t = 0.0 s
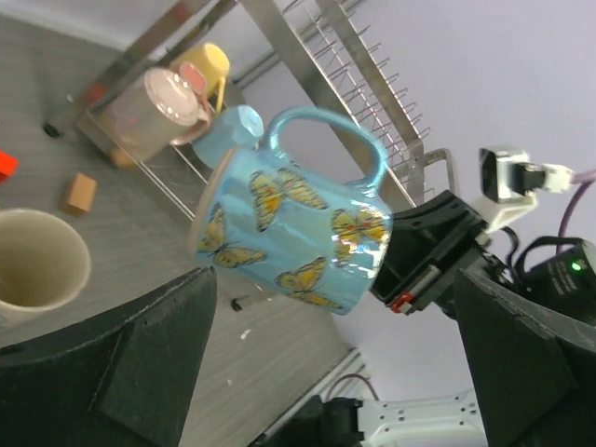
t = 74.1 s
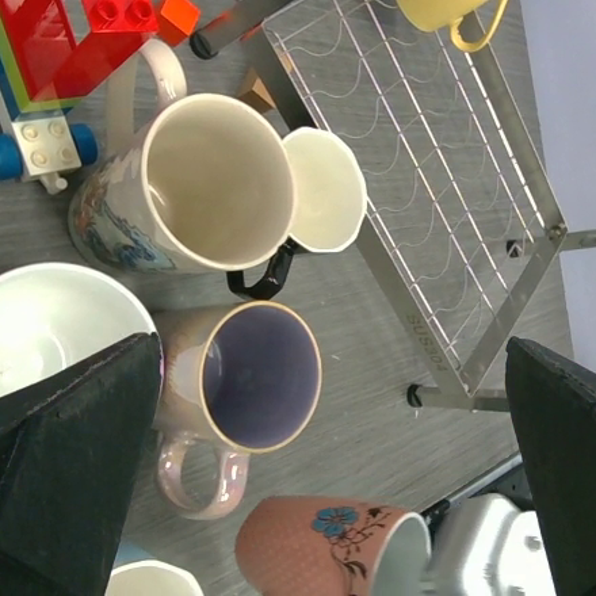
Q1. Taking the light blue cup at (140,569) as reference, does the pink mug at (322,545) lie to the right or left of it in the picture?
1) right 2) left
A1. 1) right

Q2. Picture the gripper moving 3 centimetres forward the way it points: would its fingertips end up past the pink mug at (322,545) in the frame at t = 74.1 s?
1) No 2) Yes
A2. 2) Yes

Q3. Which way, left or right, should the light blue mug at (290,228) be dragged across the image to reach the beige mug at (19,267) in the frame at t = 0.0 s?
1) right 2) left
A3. 2) left

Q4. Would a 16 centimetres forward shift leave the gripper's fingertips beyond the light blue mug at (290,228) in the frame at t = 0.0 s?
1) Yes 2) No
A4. 1) Yes

